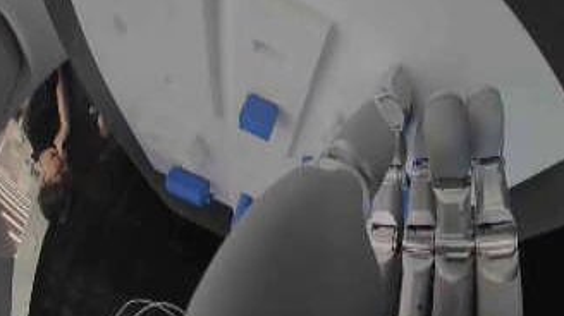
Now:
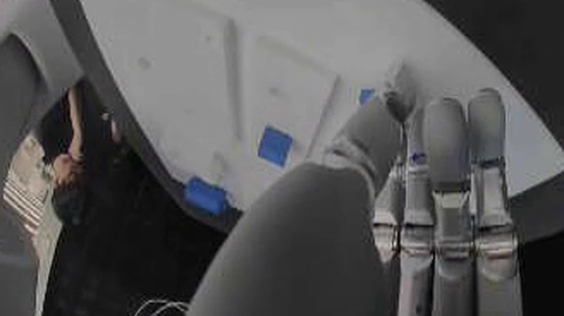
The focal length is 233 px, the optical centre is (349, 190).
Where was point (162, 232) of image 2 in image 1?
[148, 231]
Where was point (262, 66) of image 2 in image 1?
[245, 13]
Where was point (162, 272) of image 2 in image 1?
[147, 272]
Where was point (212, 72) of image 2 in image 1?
[189, 28]
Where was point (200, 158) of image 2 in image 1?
[180, 141]
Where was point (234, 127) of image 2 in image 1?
[214, 98]
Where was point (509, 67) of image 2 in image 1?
[530, 22]
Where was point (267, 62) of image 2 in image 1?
[251, 8]
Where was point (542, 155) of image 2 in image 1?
[559, 129]
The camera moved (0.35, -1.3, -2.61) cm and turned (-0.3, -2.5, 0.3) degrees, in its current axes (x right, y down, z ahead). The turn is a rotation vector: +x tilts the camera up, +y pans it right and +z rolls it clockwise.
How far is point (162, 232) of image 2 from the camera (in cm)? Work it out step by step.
Match in image 1: (148, 231)
Lens distortion: too large to triangulate
Depth by eye ≈ 108.0 cm
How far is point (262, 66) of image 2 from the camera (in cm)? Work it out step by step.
Match in image 1: (245, 13)
Lens distortion: too large to triangulate
Depth by eye ≈ 12.7 cm
